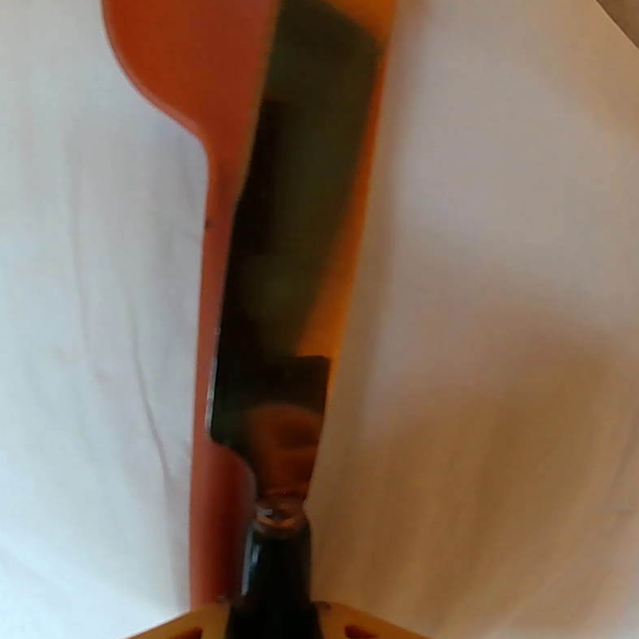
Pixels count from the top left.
**If the reddish-brown spoon at x=189, y=15 stays put and the knife at x=303, y=215 is nudged sideways toward it, is the knife at x=303, y=215 nudged right or left?**
left

**To hide the part of the paper napkin at x=545, y=299, which half of the photo should you cover, the right or left?**
right

**After a 180-degree roll of the camera about its lens axis, is the knife at x=303, y=215 pictured to the left or right of the reddish-brown spoon at x=189, y=15?**
left

**Trimming the image from the bottom edge upward, which of the reddish-brown spoon at x=189, y=15 or the knife at x=303, y=215 stays visible longer?**
the reddish-brown spoon

